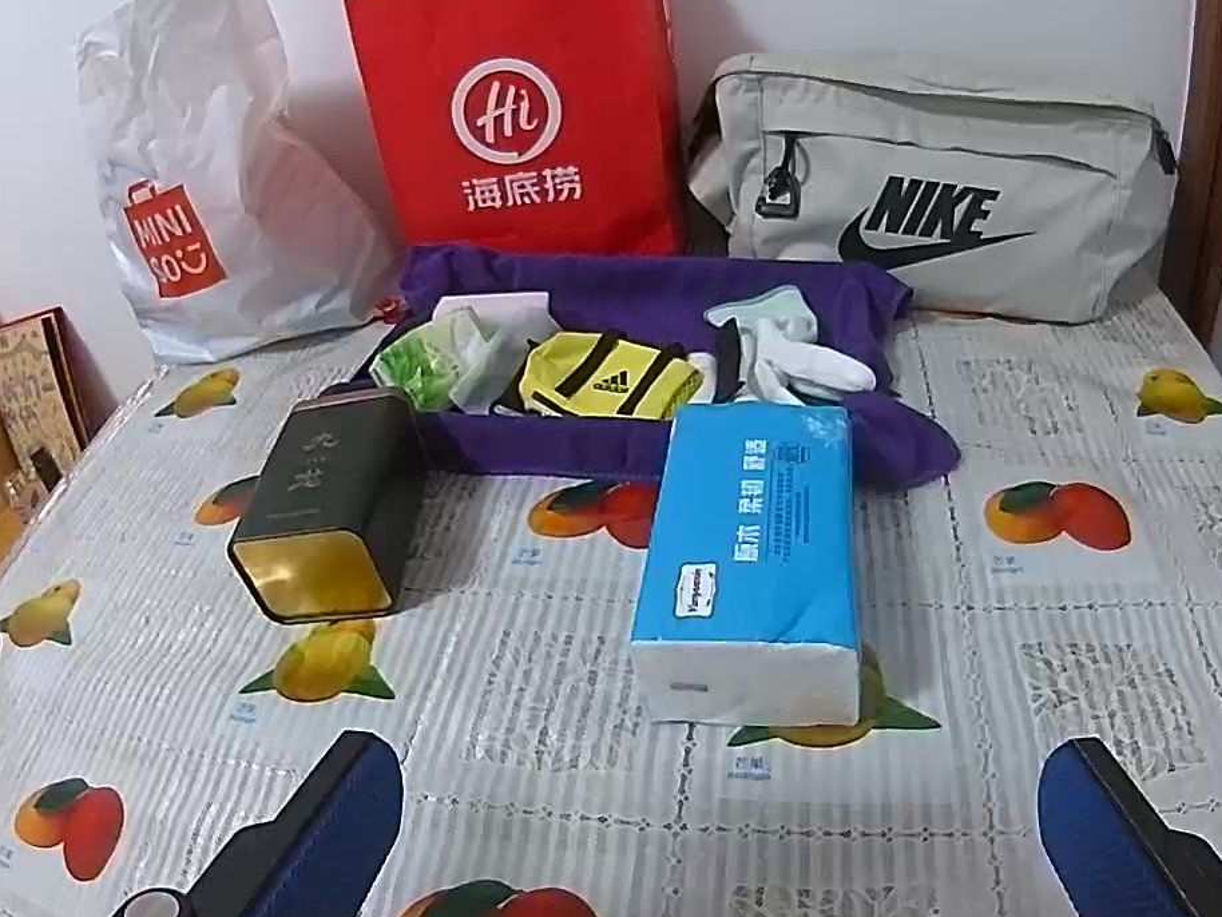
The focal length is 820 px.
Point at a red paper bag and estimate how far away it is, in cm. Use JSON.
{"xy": [515, 78], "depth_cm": 53.0}
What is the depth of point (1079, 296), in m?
0.563
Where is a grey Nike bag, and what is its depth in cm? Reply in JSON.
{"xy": [1006, 193], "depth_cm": 53.2}
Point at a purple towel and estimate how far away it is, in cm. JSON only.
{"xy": [655, 301], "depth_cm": 60.3}
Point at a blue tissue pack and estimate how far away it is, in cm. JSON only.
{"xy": [745, 632], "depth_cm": 30.7}
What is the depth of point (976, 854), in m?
0.287
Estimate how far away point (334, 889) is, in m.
0.086
